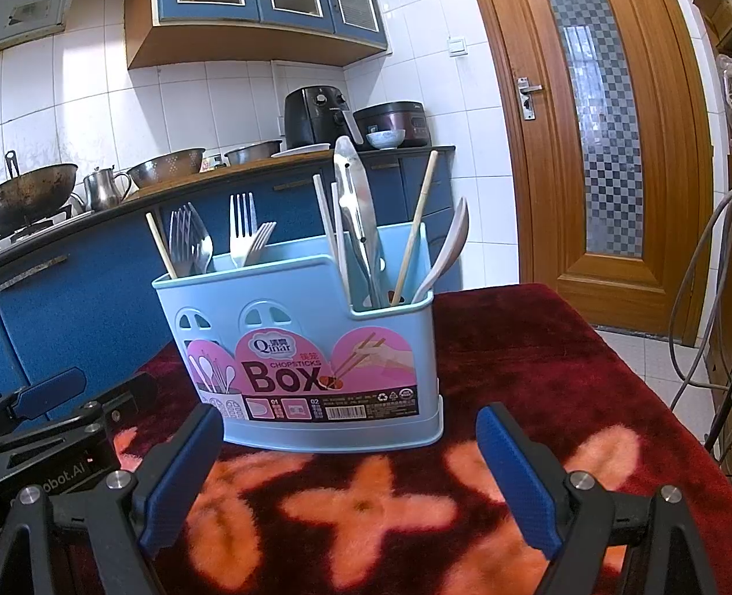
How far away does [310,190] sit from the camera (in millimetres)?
923

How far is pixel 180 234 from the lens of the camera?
0.26 meters

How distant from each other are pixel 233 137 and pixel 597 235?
1512 millimetres

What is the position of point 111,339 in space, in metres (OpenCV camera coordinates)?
(-0.497, 0.078, 0.564)

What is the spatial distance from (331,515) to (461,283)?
1615 millimetres

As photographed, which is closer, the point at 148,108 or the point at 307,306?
the point at 307,306

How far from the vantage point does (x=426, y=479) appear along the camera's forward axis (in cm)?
20.2

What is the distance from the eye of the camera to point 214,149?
1183 mm

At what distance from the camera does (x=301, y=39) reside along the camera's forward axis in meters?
1.12

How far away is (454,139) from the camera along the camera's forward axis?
4.767 feet

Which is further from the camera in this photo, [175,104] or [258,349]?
[175,104]

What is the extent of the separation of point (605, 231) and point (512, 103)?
64.0 cm

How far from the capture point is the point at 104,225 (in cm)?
53.2

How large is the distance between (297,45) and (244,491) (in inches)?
60.39

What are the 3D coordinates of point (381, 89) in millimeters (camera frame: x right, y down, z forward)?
(86, -1036, 1553)

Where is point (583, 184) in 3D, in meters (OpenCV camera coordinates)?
(0.871, -0.456, 1.175)

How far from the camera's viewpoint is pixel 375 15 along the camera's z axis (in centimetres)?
132.1

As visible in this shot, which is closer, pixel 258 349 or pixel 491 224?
pixel 258 349

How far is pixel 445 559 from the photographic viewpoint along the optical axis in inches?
5.53

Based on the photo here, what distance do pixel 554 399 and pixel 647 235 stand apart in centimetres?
131.4

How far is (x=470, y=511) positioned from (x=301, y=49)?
5.346ft

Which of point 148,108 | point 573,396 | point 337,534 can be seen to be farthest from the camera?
point 148,108

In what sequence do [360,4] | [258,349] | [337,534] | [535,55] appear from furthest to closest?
[360,4], [535,55], [258,349], [337,534]
